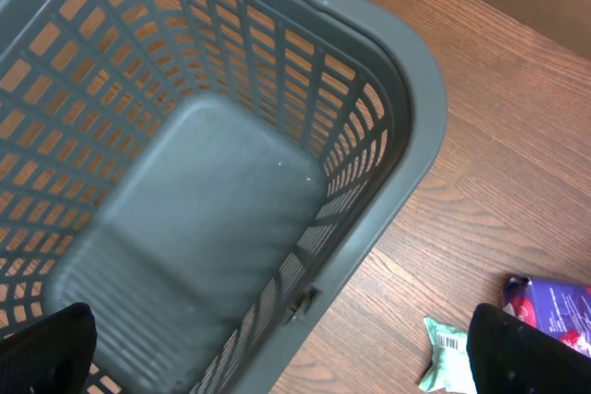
Must the jaws be moved left so they line up with the purple packet? (Y/N) Answer: N.
Tell me the horizontal and vertical moves to align the end effector with the grey basket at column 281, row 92. I need it in inches. Answer: 0.3 inches right; 0.4 inches up.
how much further does the gripper need to advance to be level with the grey basket
I need it in inches. Answer: About 11.5 inches.
